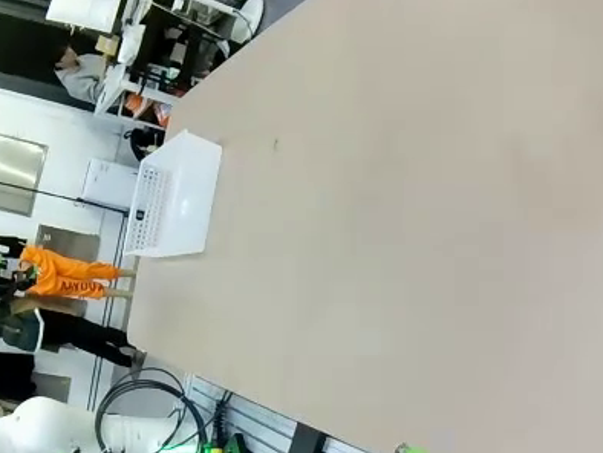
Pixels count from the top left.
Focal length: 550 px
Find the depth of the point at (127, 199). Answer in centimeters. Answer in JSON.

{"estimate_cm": 426.6}

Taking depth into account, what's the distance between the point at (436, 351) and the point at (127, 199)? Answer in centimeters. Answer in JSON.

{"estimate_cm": 411.4}

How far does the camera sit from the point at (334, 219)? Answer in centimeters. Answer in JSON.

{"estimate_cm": 62.0}

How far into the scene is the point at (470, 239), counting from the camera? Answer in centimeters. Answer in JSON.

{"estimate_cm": 44.5}

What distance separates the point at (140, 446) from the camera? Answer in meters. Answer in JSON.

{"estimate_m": 0.987}

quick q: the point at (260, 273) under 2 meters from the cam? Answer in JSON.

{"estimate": true}

